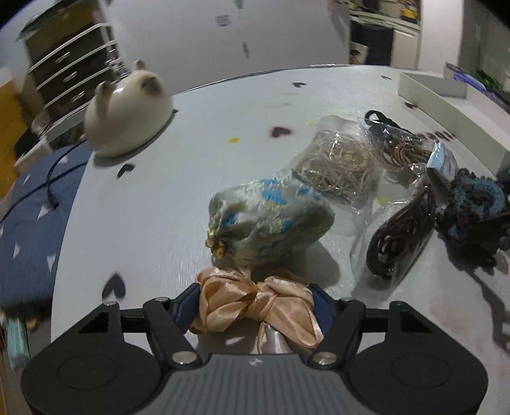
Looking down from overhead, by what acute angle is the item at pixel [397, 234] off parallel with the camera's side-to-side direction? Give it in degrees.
40
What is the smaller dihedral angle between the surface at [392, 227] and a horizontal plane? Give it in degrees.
46
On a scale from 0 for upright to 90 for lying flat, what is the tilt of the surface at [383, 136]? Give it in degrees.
70
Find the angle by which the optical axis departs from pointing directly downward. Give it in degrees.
42
